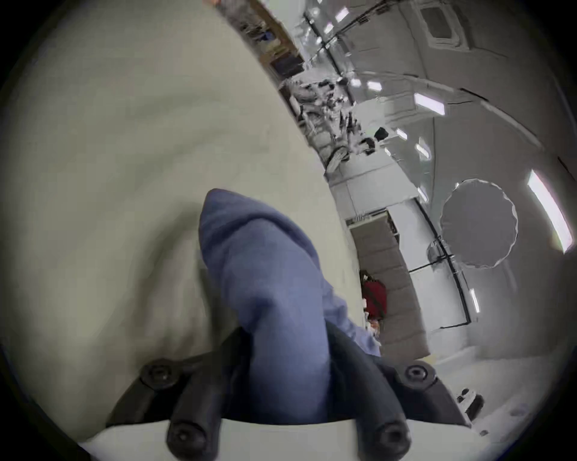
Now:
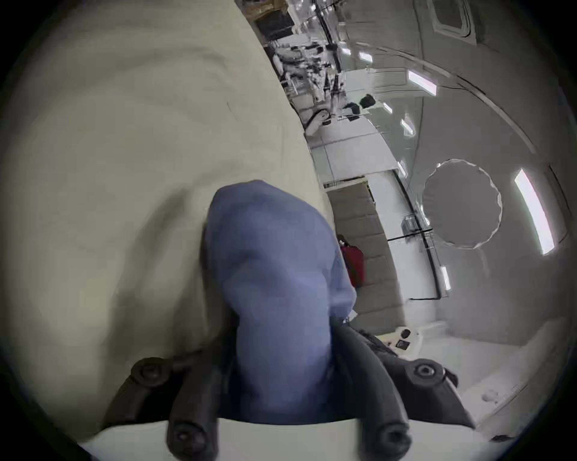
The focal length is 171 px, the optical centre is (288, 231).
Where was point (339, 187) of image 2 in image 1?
[363, 223]
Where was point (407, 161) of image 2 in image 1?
[426, 186]
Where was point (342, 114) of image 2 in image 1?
[359, 150]
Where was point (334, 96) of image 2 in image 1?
[349, 133]
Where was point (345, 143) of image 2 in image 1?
[364, 177]
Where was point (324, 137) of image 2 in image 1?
[344, 173]
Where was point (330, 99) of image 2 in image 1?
[346, 136]
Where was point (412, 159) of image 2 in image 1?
[431, 184]
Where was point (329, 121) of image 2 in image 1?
[347, 157]
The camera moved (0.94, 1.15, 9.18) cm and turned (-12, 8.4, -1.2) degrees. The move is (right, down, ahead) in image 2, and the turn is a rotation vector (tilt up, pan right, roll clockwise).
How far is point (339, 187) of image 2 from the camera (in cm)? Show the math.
In image 1: (363, 223)
Lens distortion: small
Corrected for the turn = (363, 223) rotated by (12, -8.4, 1.2) degrees = (337, 189)
Disparity in x = 337 - 339 = -2 px, too small to triangulate
Depth: about 135.9 cm
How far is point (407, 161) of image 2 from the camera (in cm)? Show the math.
In image 1: (426, 186)
Lens distortion: too large to triangulate
Depth: about 717.9 cm
